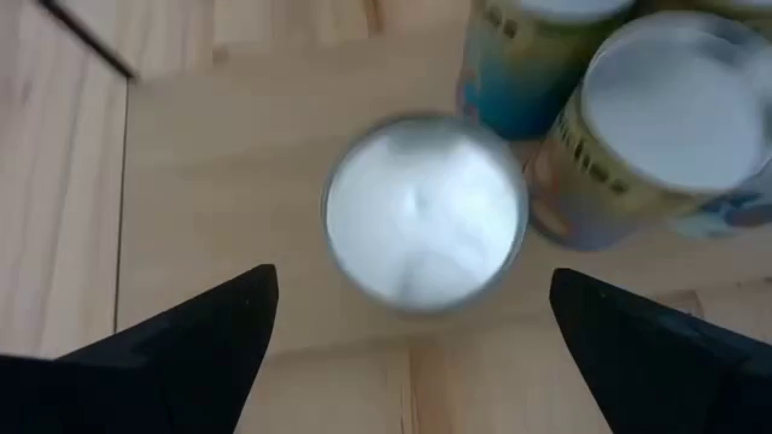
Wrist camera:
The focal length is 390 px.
tool tip to the silver-topped can near 421,211 along axis:
27 mm
